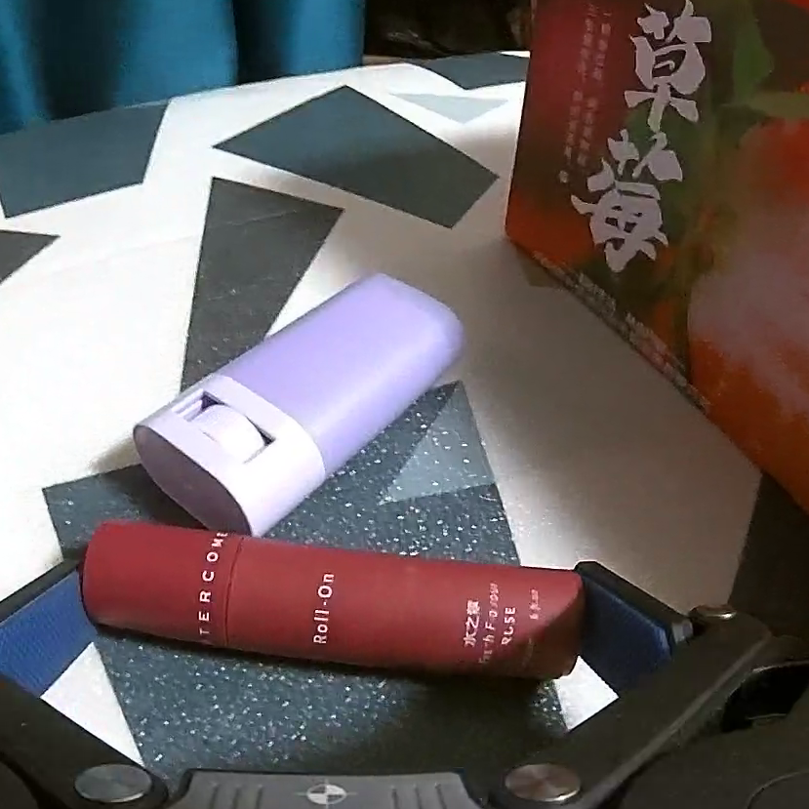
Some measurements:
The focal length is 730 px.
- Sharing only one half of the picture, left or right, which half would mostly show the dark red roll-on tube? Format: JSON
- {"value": "left"}
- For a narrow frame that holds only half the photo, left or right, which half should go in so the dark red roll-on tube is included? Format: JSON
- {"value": "left"}
